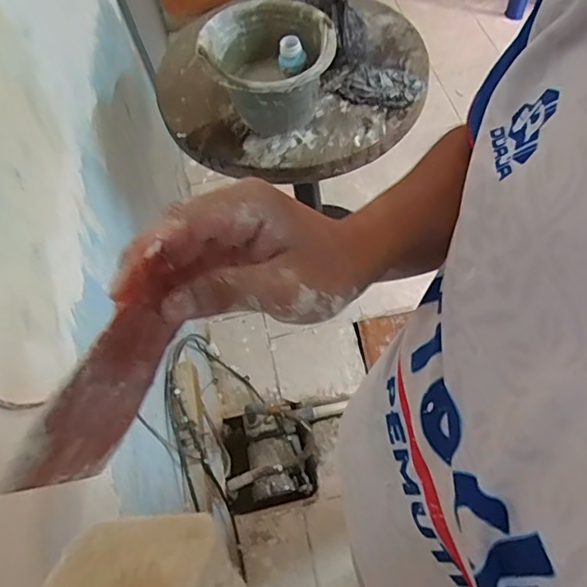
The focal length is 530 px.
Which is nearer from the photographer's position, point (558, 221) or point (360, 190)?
point (558, 221)

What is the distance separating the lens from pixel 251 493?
4.886ft

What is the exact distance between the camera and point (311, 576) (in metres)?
1.331

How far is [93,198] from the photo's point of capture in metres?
1.008

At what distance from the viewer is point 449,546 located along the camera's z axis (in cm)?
29.4

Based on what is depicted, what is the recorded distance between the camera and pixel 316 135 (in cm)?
105.4

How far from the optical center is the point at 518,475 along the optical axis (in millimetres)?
233

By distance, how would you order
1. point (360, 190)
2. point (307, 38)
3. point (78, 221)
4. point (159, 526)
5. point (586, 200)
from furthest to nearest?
point (360, 190)
point (307, 38)
point (78, 221)
point (159, 526)
point (586, 200)

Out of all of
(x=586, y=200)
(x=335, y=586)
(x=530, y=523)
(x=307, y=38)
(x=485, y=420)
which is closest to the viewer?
(x=586, y=200)

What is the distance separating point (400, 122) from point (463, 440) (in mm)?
898

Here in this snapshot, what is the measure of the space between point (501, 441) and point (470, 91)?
2.331 m

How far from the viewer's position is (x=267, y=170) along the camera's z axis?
1.043 metres

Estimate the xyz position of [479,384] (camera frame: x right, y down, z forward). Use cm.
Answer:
(9.2, 4.5, 25.7)

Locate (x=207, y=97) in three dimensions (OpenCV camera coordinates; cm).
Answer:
(-18.4, -42.5, 115.7)

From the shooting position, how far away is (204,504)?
110.0cm

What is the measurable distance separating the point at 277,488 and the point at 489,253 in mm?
1309

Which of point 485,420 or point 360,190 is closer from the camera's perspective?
point 485,420

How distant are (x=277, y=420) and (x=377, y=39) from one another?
1015mm

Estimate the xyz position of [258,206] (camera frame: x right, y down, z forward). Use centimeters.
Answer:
(-1.6, -4.2, 25.5)

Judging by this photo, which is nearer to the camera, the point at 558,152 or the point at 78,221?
the point at 558,152

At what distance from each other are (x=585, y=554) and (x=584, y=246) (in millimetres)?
117

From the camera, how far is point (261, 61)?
3.534ft
